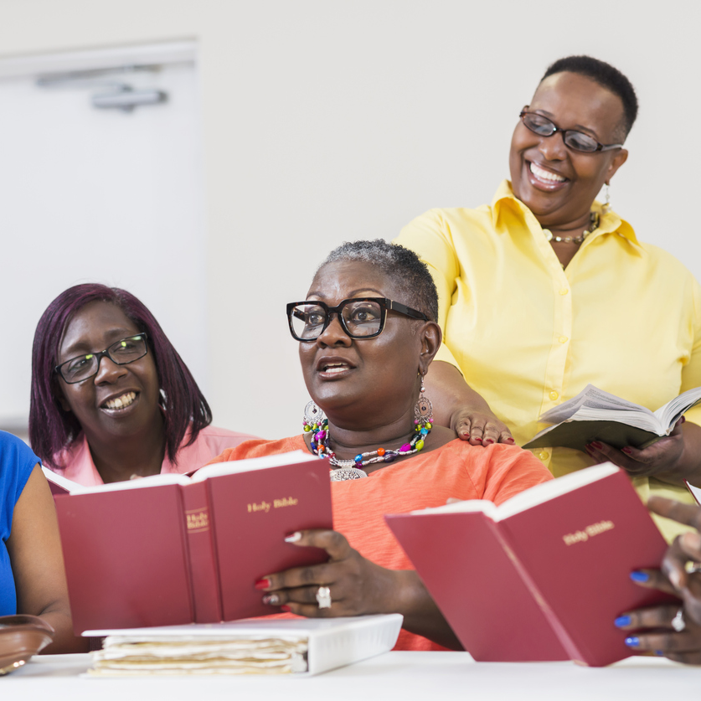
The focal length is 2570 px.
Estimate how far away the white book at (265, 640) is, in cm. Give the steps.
Edge pixels: (94, 654), (395, 642)
Actual size ≈ 33.1 cm
Apparent size = √((395 − 94)² + (654 − 642)²) = 301 px
Depth = focal length × actual size / apparent size = 2570 × 33.1 / 301 = 282.6 cm
